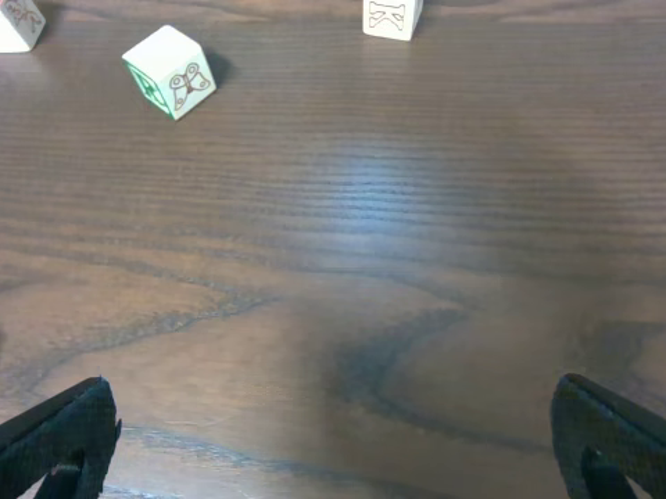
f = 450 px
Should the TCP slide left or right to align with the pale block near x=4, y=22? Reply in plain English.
Aligning the TCP with the pale block near x=4, y=22 requires a shift to the left.
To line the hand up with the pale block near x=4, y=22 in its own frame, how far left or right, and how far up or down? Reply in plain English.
The in-plane displacement from the gripper axis to the pale block near x=4, y=22 amounts to 0.187 m left and 0.082 m up.
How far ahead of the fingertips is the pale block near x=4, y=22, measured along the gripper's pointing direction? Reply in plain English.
In the gripper's forward direction, the gap from the tips to the pale block near x=4, y=22 measures 0.214 m.
